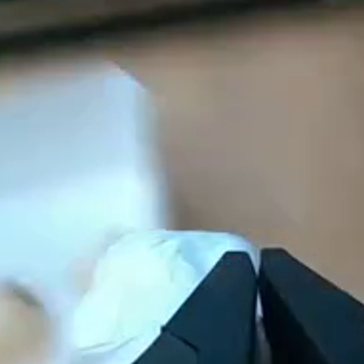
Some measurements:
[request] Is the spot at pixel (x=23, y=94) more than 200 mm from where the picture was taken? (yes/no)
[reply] Yes
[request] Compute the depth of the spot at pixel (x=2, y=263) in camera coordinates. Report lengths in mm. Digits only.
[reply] 327
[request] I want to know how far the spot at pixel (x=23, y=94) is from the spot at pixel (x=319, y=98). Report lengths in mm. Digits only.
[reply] 155
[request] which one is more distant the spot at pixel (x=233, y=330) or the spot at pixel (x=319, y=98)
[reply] spot at pixel (x=319, y=98)
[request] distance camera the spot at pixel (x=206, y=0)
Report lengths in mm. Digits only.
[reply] 385
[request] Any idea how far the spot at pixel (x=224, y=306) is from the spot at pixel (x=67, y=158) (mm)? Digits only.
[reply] 274
